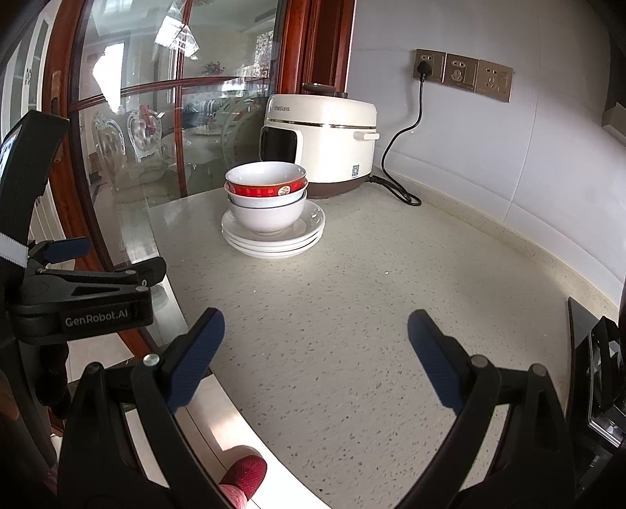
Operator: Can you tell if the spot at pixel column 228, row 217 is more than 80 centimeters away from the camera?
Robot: No.
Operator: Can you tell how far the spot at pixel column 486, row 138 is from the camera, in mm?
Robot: About 385 millimeters.
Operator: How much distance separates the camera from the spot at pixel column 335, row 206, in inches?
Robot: About 20.1 inches.
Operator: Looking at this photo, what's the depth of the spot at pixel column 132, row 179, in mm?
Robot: About 463 millimeters.
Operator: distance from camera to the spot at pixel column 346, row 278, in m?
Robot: About 0.324 meters.
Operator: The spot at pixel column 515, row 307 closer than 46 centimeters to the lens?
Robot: Yes.
